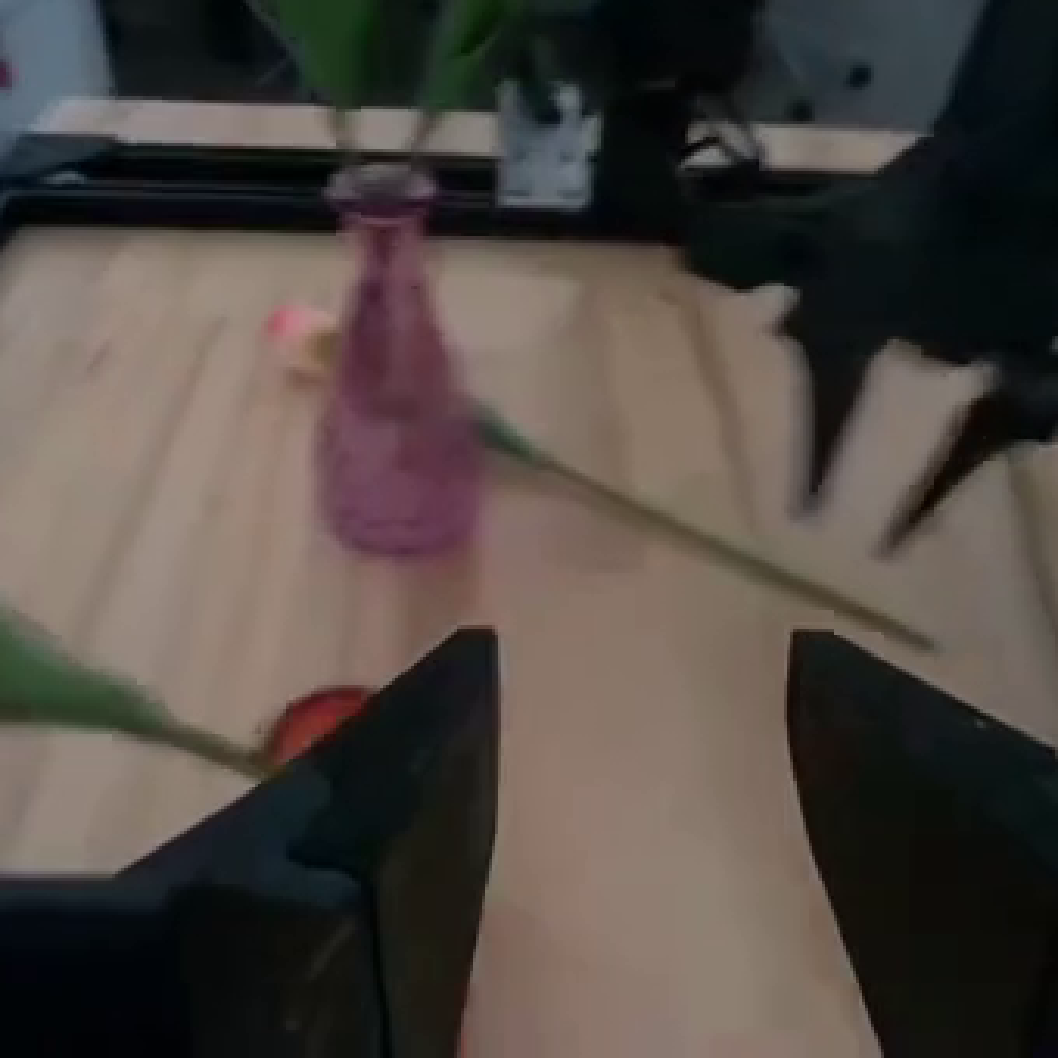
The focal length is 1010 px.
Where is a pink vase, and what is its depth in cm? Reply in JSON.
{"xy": [396, 434], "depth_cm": 38.9}
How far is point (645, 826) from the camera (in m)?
0.331
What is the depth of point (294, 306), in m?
0.540
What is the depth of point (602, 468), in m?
0.460
